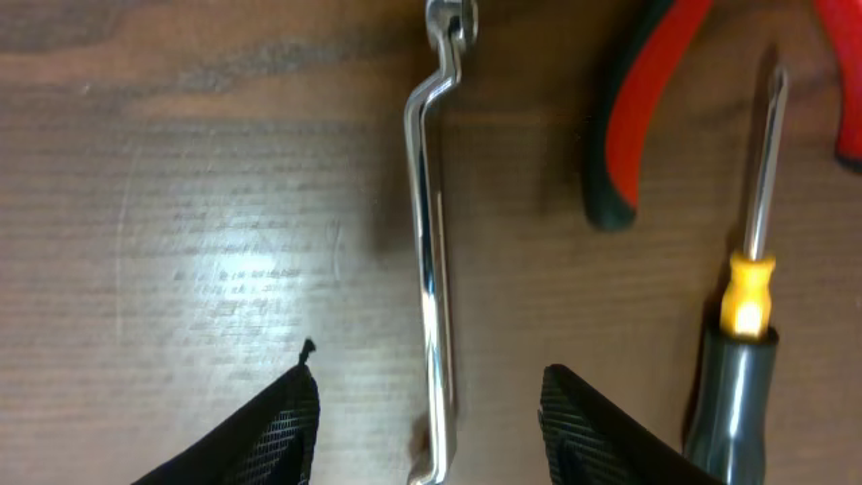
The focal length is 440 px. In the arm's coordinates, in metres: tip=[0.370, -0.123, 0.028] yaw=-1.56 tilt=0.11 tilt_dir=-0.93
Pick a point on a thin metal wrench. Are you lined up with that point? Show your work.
Thin metal wrench: at (447, 38)
Where the gripper would land: (415, 310)
Gap right in the picture ≈ 0.008 m
Gap up in the picture ≈ 0.074 m
Picture right, in the arm's axes = (cos(yaw), sin(yaw)) = (cos(-1.56), sin(-1.56)) = (0.011, -1.000)
Picture up, in the arm's axes = (-sin(yaw), cos(yaw)) = (1.000, 0.011)
Move = gap right × picture right + gap up × picture up = 0.008 × (0.011, -1.000) + 0.074 × (1.000, 0.011) = (0.074, -0.007) m
Goal = tip + move = (0.370, -0.123) + (0.074, -0.007) = (0.444, -0.130) m
Distance to move = √(0.074² + (-0.007)²) = 0.074 m
Lined up (within 0.02 m)? 0.074 ≥ 0.02, so no
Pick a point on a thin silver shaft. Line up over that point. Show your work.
Thin silver shaft: at (761, 197)
Where the gripper would land: (415, 310)
Gap right in the picture ≈ 0.098 m
Gap up in the picture ≈ 0.035 m
Picture right, in the arm's axes = (cos(yaw), sin(yaw)) = (cos(-1.56), sin(-1.56)) = (0.011, -1.000)
Picture up, in the arm's axes = (-sin(yaw), cos(yaw)) = (1.000, 0.011)
Move = gap right × picture right + gap up × picture up = 0.098 × (0.011, -1.000) + 0.035 × (1.000, 0.011) = (0.036, -0.098) m
Goal = tip + move = (0.370, -0.123) + (0.036, -0.098) = (0.406, -0.221) m
Distance to move = √(0.036² + (-0.098)²) = 0.104 m
Lined up before the move (within 0.02 m)? 0.104 ≥ 0.02, so no
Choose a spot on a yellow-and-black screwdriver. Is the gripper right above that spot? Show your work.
Yellow-and-black screwdriver: at (725, 449)
Where the gripper would land: (415, 310)
Gap right in the picture ≈ 0.099 m
Gap up in the picture ≈ -0.044 m
Picture right, in the arm's axes = (cos(yaw), sin(yaw)) = (cos(-1.56), sin(-1.56)) = (0.011, -1.000)
Picture up, in the arm's axes = (-sin(yaw), cos(yaw)) = (1.000, 0.011)
Move = gap right × picture right + gap up × picture up = 0.099 × (0.011, -1.000) + (-0.044) × (1.000, 0.011) = (-0.043, -0.099) m
Goal = tip + move = (0.370, -0.123) + (-0.043, -0.099) = (0.327, -0.222) m
Distance to move = √((-0.043)² + (-0.099)²) = 0.108 m
Lined up (within 0.02 m)? 0.108 ≥ 0.02, so no
